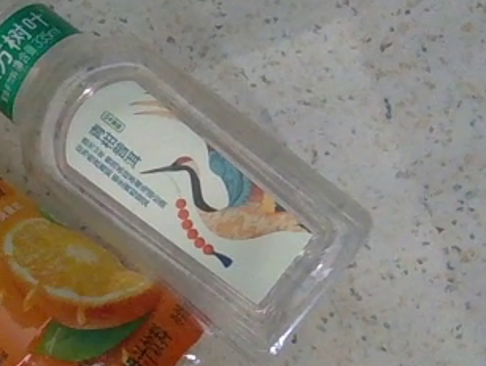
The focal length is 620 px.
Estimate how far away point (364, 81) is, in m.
0.24
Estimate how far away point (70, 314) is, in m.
0.18
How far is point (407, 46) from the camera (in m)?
0.23
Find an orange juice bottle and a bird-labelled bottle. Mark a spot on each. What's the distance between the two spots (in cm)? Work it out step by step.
Orange juice bottle: pixel (72, 339), depth: about 17.7 cm
Bird-labelled bottle: pixel (138, 155), depth: about 18.3 cm
Difference in the image plane: about 5.6 cm
Depth difference = 18.3 - 17.7 = 0.6 cm
Straight-line distance = sqrt(difference in the image plane^2 + depth difference^2) = sqrt(5.6^2 + 0.6^2) = 5.6 cm
